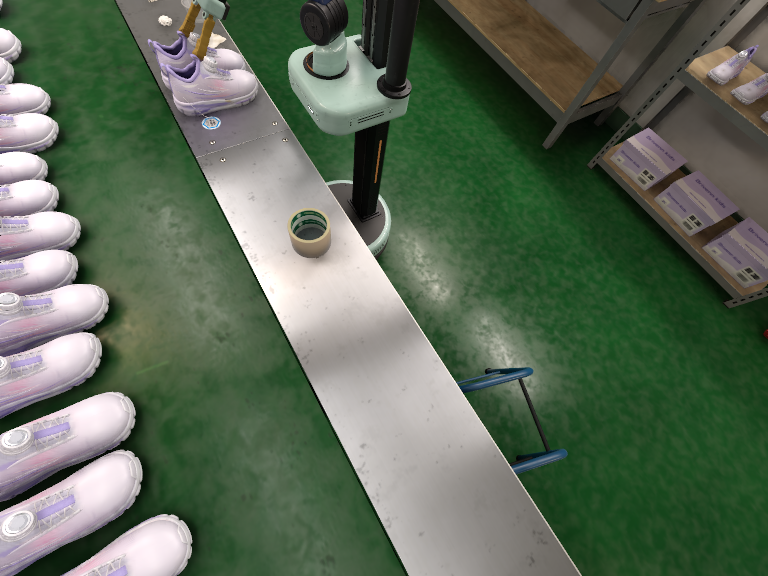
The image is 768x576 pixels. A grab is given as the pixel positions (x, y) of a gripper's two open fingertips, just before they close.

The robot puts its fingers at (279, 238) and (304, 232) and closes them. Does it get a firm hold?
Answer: Yes

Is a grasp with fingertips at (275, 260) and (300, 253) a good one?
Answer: No

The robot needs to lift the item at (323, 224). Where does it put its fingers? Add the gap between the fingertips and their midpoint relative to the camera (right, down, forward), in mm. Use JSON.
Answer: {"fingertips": [[290, 243], [331, 239]], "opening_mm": 90, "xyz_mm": [-159, -101, 721]}

